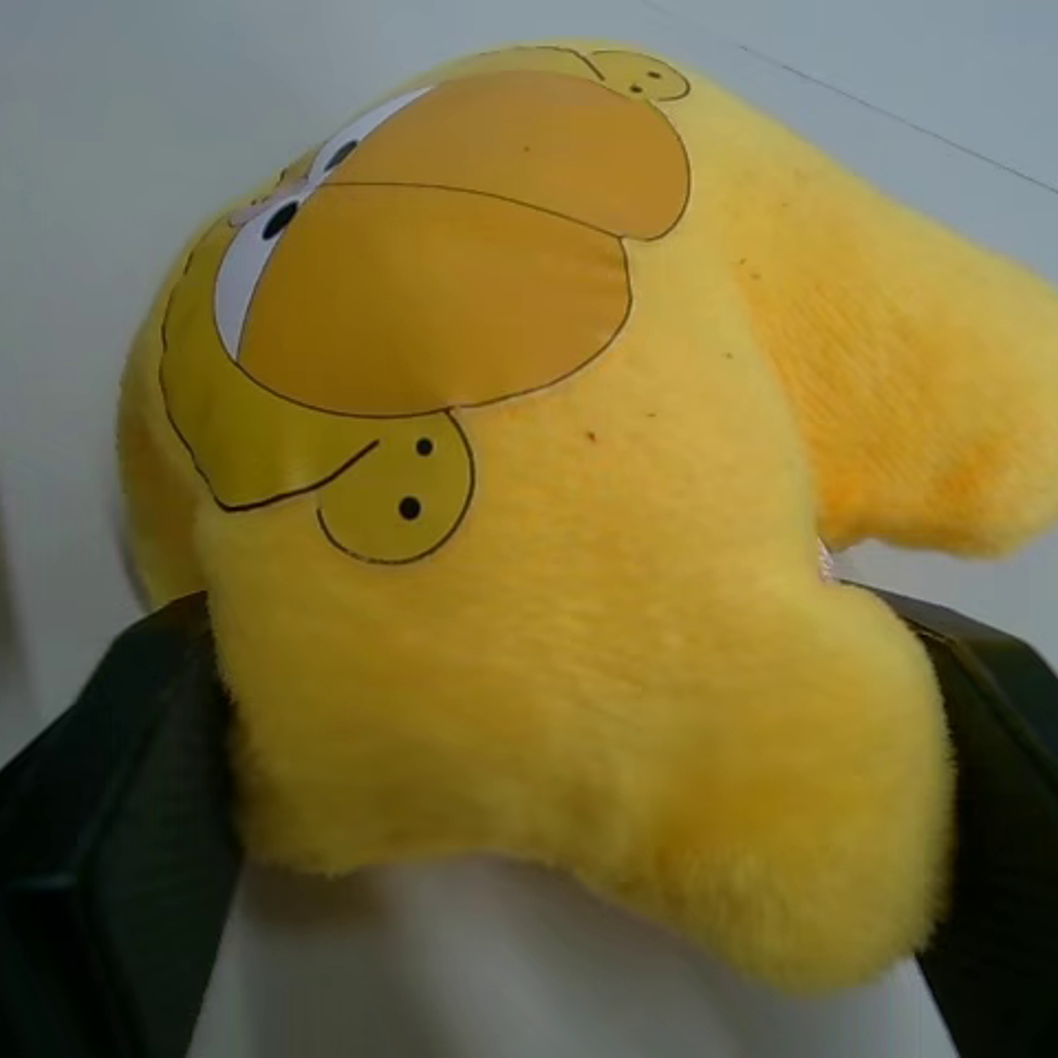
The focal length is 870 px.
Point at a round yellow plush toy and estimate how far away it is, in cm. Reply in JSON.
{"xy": [613, 549], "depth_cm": 7.4}
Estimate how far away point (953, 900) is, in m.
0.070
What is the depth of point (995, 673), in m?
0.070
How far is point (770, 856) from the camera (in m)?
0.070
